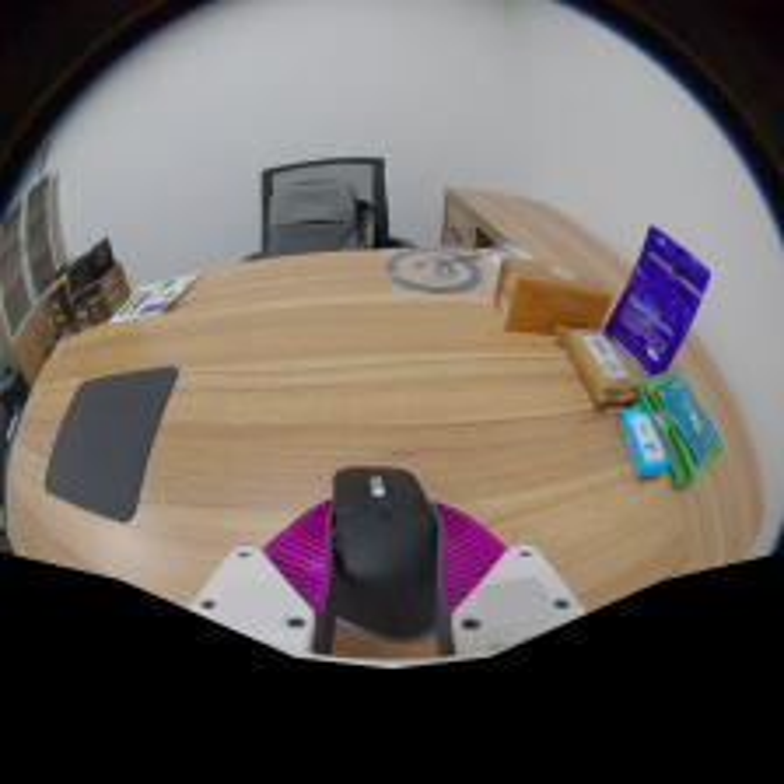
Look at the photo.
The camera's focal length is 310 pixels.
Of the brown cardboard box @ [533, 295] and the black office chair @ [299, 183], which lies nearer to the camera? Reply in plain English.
In this photo, of the brown cardboard box @ [533, 295] and the black office chair @ [299, 183], the one closer to the camera is the brown cardboard box.
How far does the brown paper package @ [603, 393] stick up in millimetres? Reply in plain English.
The brown paper package @ [603, 393] stands 33 millimeters high.
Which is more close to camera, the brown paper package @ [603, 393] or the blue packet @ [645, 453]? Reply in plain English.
Of the brown paper package @ [603, 393] and the blue packet @ [645, 453], the camera is closer to the blue packet.
